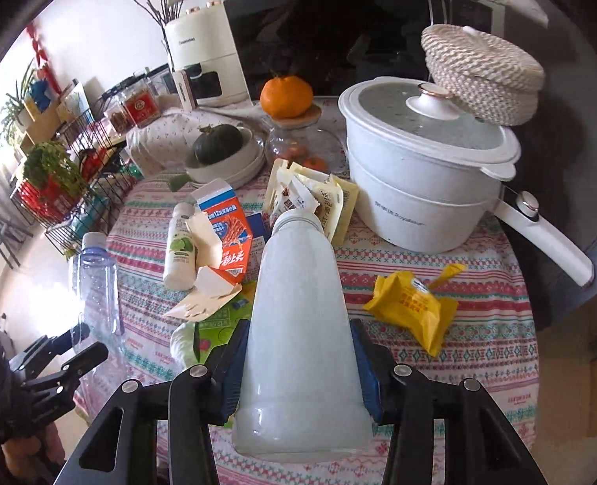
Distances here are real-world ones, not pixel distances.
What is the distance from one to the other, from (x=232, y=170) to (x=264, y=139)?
9.0cm

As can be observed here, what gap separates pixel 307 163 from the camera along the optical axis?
0.407 m

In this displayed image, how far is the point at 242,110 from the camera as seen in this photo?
1.610ft

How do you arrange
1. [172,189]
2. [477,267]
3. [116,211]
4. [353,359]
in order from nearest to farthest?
[353,359]
[477,267]
[172,189]
[116,211]

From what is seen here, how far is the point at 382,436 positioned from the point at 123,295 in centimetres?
46.0

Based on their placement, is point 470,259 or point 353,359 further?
point 470,259

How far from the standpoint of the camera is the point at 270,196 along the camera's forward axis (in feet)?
1.289

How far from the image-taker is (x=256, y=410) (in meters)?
0.064

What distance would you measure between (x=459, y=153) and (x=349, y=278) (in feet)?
0.682

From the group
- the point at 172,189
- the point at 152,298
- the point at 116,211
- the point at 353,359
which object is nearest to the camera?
the point at 353,359

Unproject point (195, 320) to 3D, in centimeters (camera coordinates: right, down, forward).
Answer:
(-11.9, 8.7, 24.8)

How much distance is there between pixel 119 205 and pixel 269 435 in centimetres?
77.1

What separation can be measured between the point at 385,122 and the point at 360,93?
8.5cm

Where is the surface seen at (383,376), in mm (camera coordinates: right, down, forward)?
(29, 45, 70)

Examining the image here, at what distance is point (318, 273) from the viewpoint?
0.410 feet

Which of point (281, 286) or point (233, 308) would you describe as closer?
point (281, 286)

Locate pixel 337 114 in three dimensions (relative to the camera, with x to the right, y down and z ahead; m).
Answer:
(0.076, -0.252, 0.424)

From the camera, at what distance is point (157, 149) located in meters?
0.586

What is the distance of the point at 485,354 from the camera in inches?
8.42

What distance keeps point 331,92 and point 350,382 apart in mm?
453

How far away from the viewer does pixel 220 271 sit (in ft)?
0.915

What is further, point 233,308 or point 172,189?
point 172,189

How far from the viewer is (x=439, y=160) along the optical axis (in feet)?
0.591
